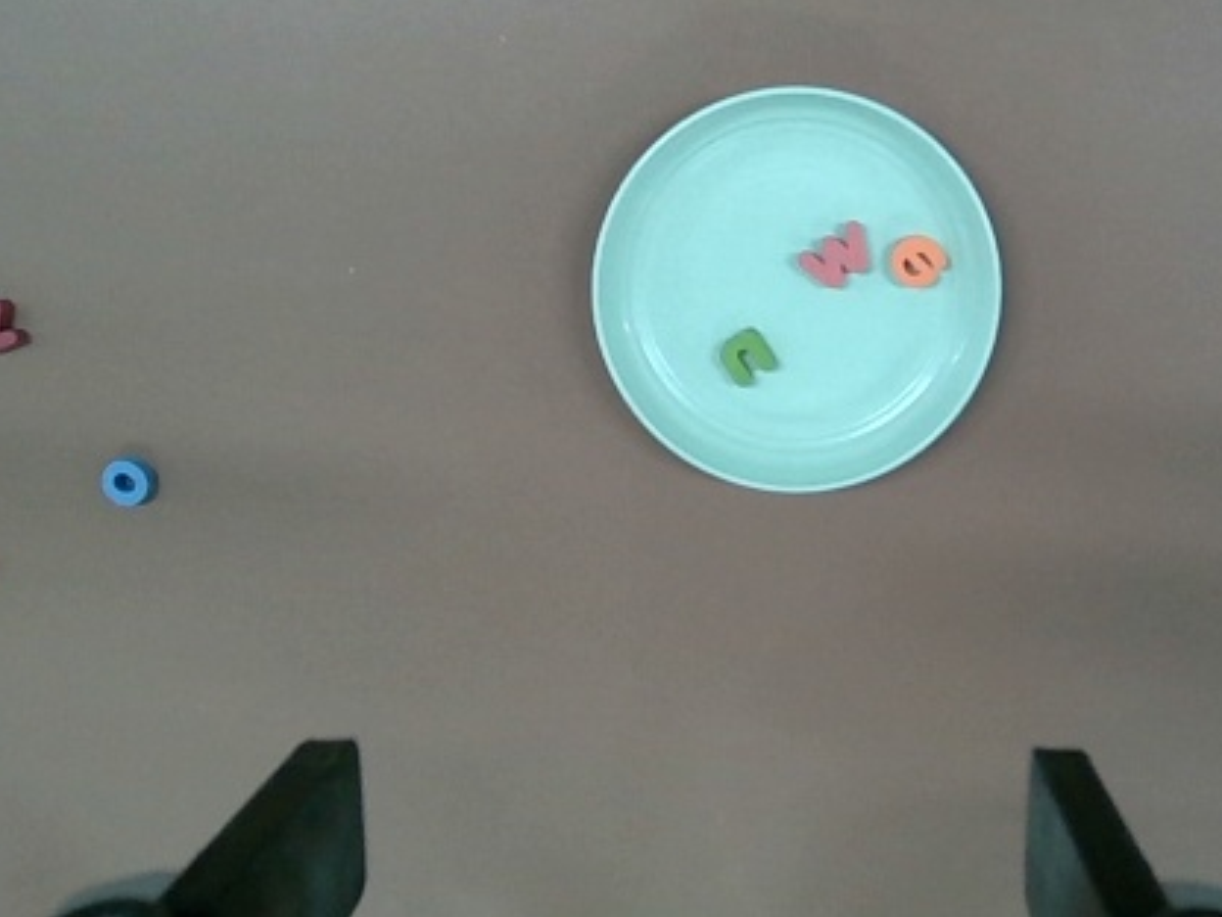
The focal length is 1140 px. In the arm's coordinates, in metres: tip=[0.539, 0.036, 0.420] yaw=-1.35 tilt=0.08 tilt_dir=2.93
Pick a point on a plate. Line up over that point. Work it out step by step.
Plate: pixel (868, 362)
Spot straight below the gripper: (777, 325)
Gap right in the picture ≈ 0.046 m
Gap up in the picture ≈ -0.020 m
Picture right, in the arm's axes = (cos(yaw), sin(yaw)) = (cos(-1.35), sin(-1.35)) = (0.219, -0.976)
Picture up, in the arm's axes = (-sin(yaw), cos(yaw)) = (0.976, 0.219)
Move = gap right * picture right + gap up * picture up = 0.046 * (0.219, -0.976) + (-0.020) * (0.976, 0.219) = (-0.009, -0.049) m
New position = tip + move = (0.539, 0.036) + (-0.009, -0.049) = (0.530, -0.013) m
Length of the move = sqrt((-0.009)^2 + (-0.049)^2) = 0.050 m
Lined up before the move (within 0.02 m)? 0.050 >= 0.02, so no
